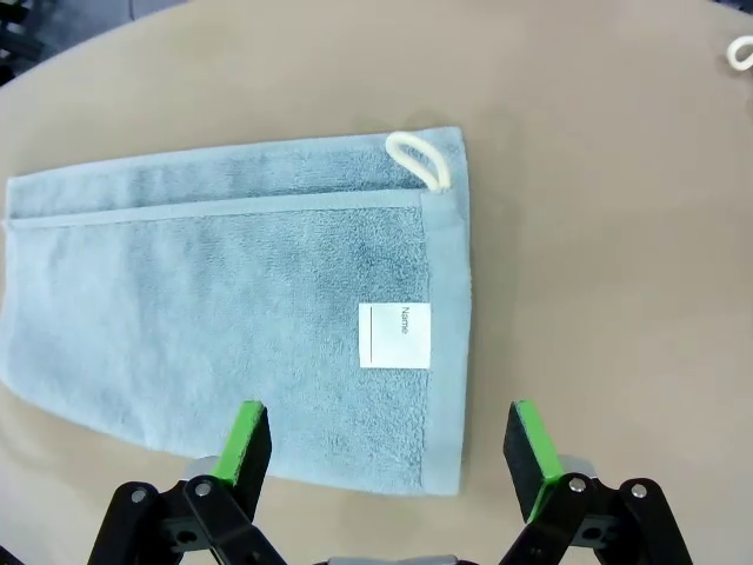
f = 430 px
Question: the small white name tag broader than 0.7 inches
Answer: Yep

